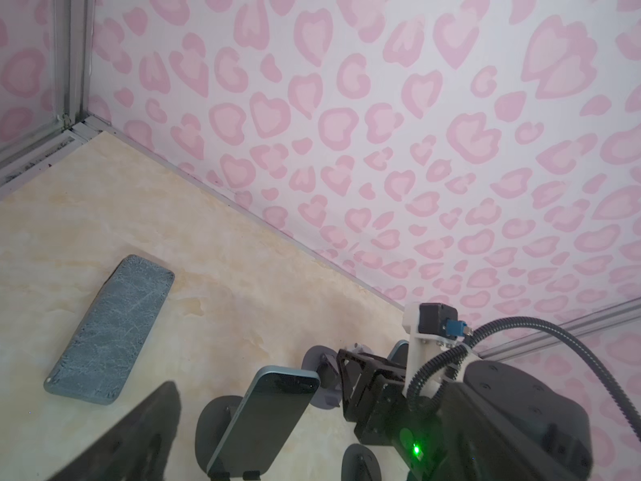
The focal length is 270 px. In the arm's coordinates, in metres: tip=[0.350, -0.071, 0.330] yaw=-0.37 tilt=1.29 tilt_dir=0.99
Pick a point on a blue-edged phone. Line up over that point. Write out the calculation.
Blue-edged phone: pixel (270, 410)
Where the gripper would land: (134, 474)
Offset right in the image ≈ 0.083 m
Offset up in the image ≈ 0.043 m
Image right, in the arm's axes = (cos(yaw), sin(yaw)) = (cos(-0.37), sin(-0.37)) = (0.932, -0.362)
Image up, in the arm's axes = (-sin(yaw), cos(yaw)) = (0.362, 0.932)
Move = offset right × image right + offset up × image up = 0.083 × (0.932, -0.362) + 0.043 × (0.362, 0.932) = (0.093, 0.010) m
New position = tip + move = (0.350, -0.071) + (0.093, 0.010) = (0.443, -0.061) m
Length of the move = √(0.093² + 0.010²) = 0.094 m
Lined up before moving (within 0.02 m)? 0.094 ≥ 0.02, so no
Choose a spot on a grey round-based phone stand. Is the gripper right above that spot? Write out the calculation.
Grey round-based phone stand: pixel (219, 412)
Where the gripper would land: (134, 474)
Offset right in the image ≈ 0.076 m
Offset up in the image ≈ 0.065 m
Image right, in the arm's axes = (cos(yaw), sin(yaw)) = (cos(-0.37), sin(-0.37)) = (0.932, -0.362)
Image up, in the arm's axes = (-sin(yaw), cos(yaw)) = (0.362, 0.932)
Move = offset right × image right + offset up × image up = 0.076 × (0.932, -0.362) + 0.065 × (0.362, 0.932) = (0.094, 0.033) m
New position = tip + move = (0.350, -0.071) + (0.094, 0.033) = (0.444, -0.038) m
Length of the move = √(0.094² + 0.033²) = 0.100 m
Lined up (within 0.02 m)? 0.100 ≥ 0.02, so no
